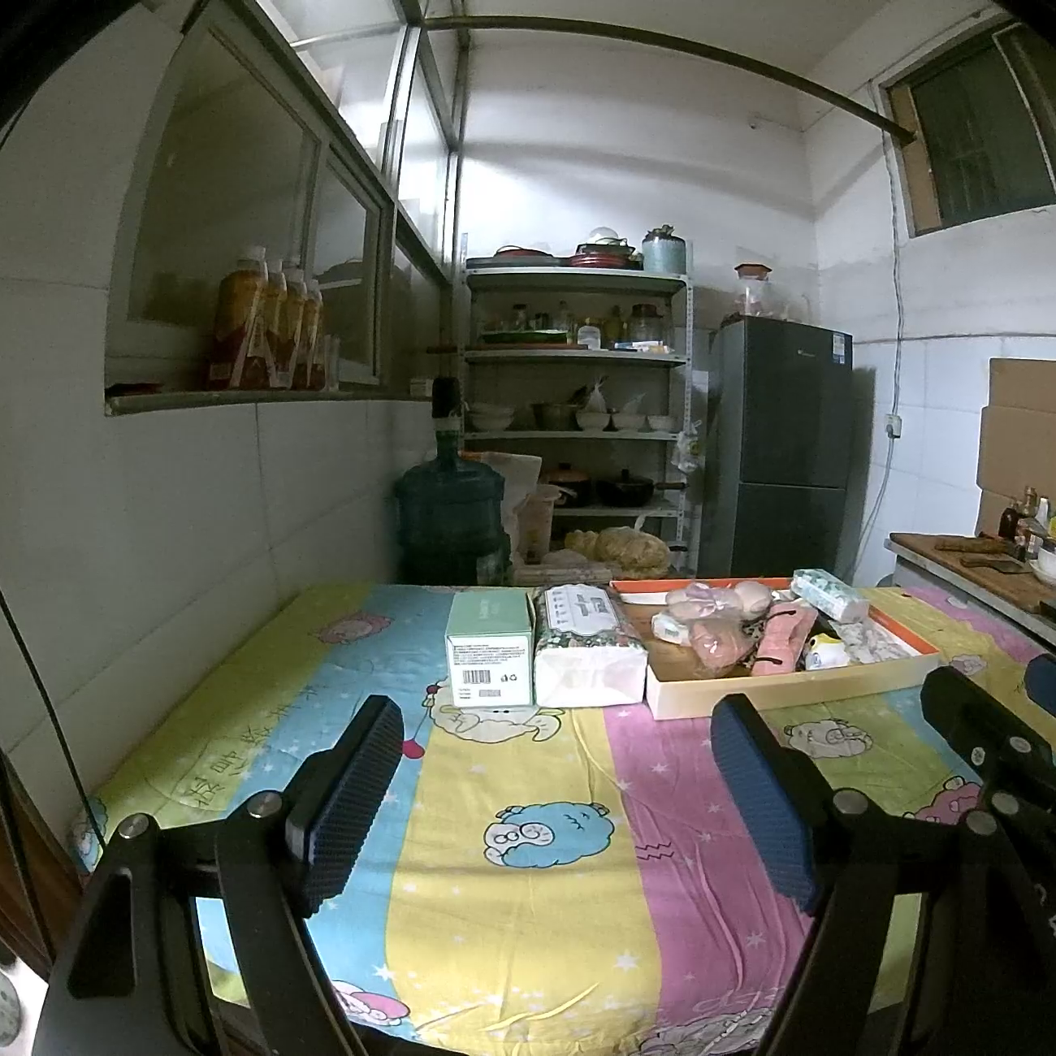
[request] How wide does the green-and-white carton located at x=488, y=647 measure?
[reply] About 0.066 metres, judging by the image.
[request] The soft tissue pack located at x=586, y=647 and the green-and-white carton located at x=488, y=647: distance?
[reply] The distance is about 0.072 metres.
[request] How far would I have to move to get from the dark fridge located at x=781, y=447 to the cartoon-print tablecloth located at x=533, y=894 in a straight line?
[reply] Just about 2.123 metres.
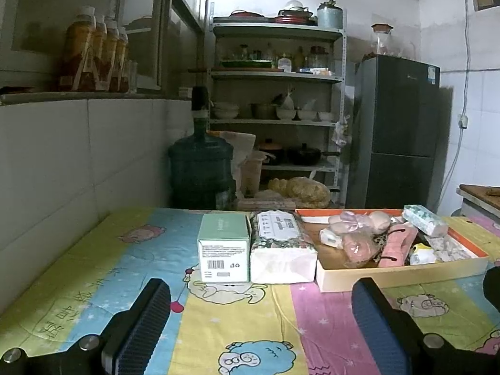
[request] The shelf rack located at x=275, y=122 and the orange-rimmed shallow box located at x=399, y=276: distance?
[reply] The distance is about 1.866 metres.
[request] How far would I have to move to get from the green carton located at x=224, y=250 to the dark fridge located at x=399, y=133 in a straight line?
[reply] Just about 2.007 metres.
